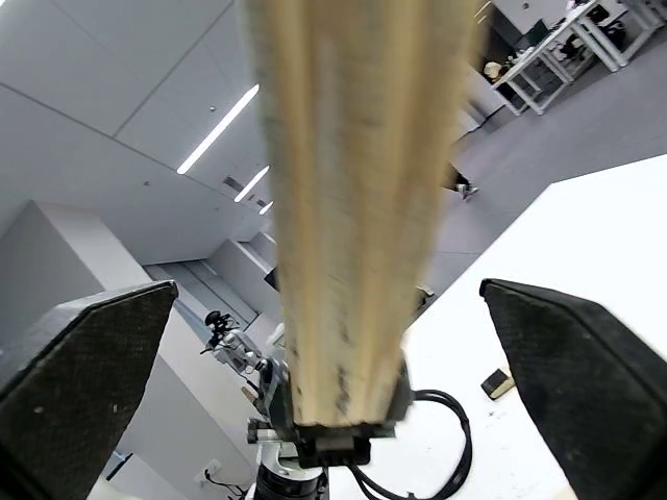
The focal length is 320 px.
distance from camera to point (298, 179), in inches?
Approx. 3 in.

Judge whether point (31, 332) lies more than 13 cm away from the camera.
No.

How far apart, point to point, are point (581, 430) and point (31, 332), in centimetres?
Approx. 11 cm.

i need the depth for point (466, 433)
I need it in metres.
Approx. 0.37 m.

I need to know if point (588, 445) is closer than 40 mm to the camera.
No.

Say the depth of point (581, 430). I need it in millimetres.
Approx. 61 mm.

